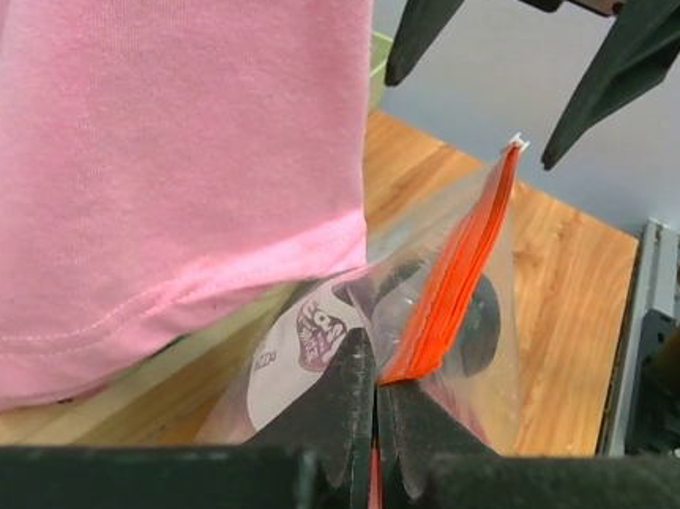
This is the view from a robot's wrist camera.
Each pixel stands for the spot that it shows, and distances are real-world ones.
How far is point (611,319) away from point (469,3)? 40.8 cm
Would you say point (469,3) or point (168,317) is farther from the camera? point (469,3)
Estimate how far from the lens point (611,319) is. 57.6 cm
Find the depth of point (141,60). 14.0 cm
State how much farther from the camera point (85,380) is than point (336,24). 3.0 cm
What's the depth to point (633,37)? 19.6 cm
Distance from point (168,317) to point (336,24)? 9.4 cm
